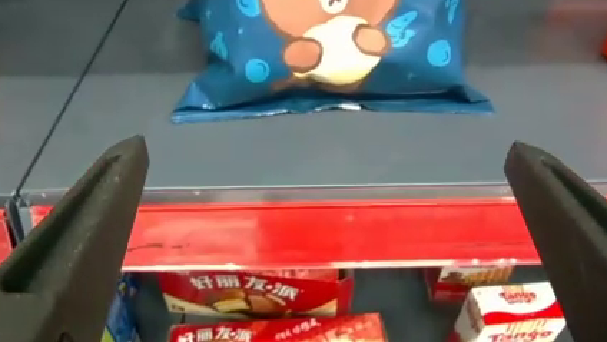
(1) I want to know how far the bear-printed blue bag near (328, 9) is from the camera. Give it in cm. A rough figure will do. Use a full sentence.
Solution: Seen from the camera, the bear-printed blue bag near (328, 9) lies at a depth of 27 cm.
